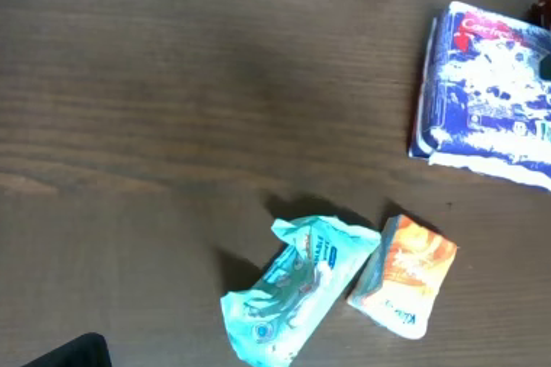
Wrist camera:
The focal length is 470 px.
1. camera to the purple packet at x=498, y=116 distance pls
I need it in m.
0.341 meters
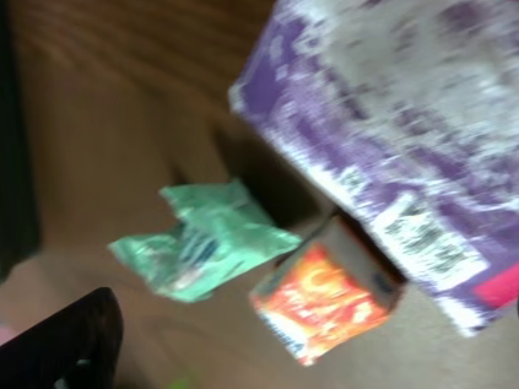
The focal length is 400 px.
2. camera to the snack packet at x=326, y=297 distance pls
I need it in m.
0.191 meters
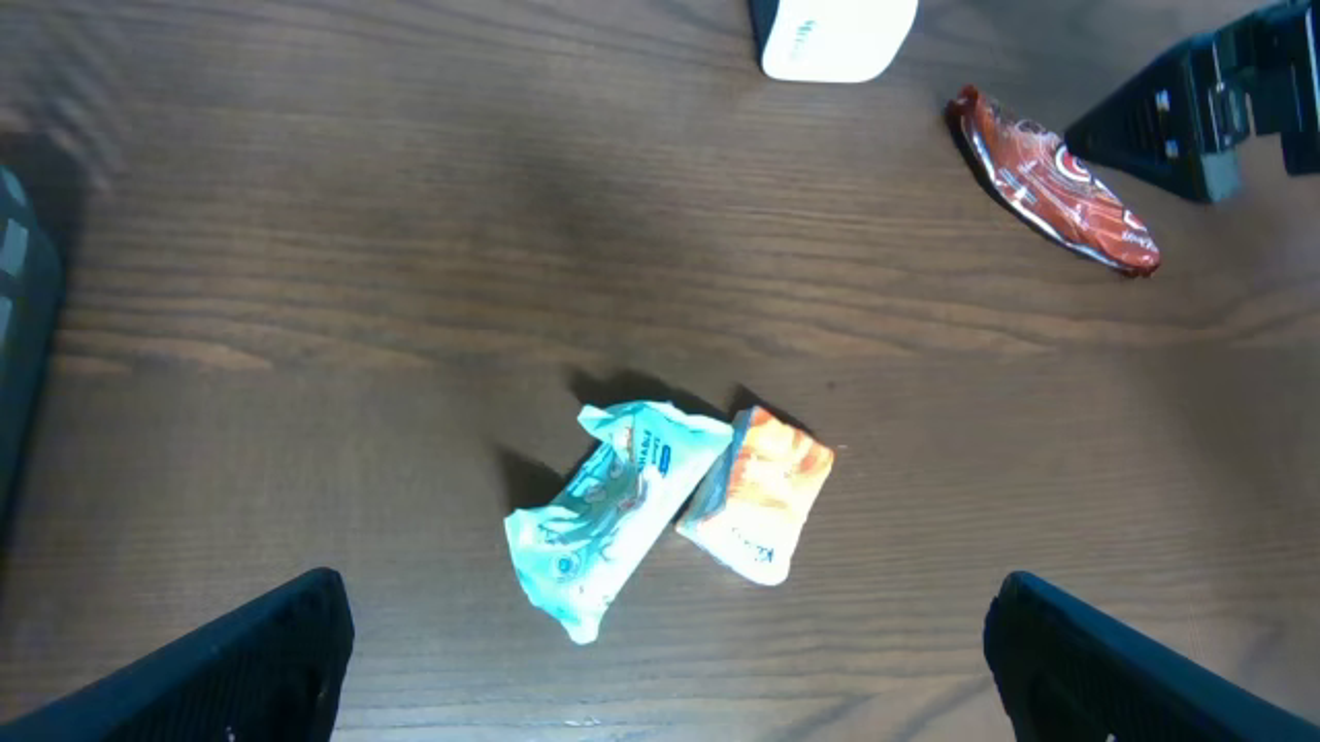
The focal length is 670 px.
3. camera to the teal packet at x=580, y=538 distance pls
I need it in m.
0.296 meters
